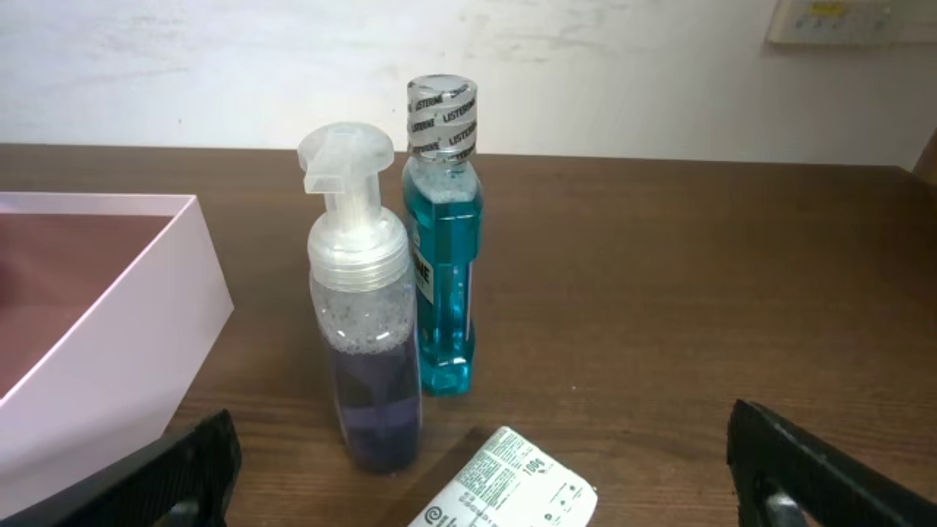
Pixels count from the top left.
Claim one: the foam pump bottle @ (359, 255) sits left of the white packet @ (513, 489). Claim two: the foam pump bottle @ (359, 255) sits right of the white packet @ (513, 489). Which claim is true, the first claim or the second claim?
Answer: the first claim
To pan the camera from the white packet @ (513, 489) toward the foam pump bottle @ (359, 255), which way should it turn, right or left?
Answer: left
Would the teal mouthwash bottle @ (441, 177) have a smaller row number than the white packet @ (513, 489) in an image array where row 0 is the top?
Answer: yes
